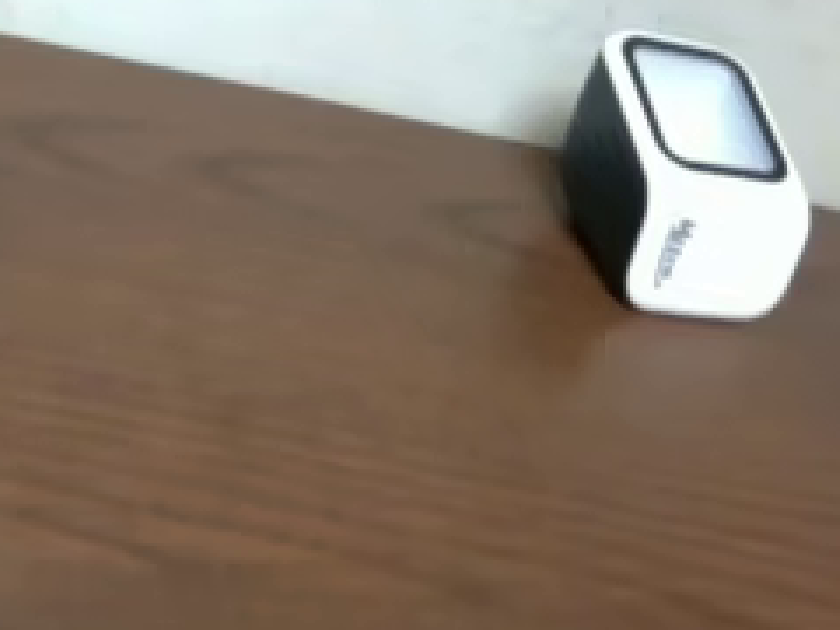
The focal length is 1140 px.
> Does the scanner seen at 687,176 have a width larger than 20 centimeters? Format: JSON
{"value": false}
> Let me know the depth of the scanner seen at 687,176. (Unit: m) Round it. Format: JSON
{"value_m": 0.49}
